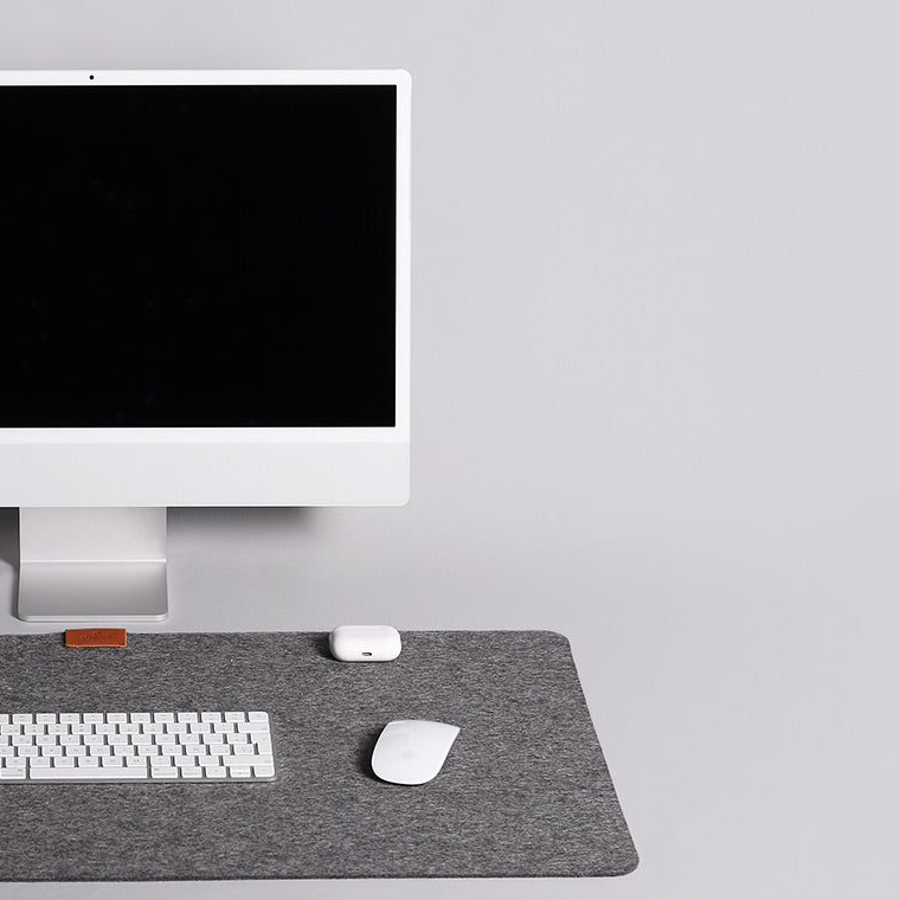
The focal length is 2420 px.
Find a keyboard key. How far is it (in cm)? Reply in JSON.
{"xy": [89, 775], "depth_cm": 189.0}
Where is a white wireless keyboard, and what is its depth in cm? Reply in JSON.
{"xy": [100, 749], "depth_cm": 191.6}
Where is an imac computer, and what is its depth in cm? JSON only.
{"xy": [91, 304], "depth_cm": 207.8}
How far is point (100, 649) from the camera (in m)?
2.090
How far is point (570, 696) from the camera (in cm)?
202.5
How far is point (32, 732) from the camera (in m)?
1.933
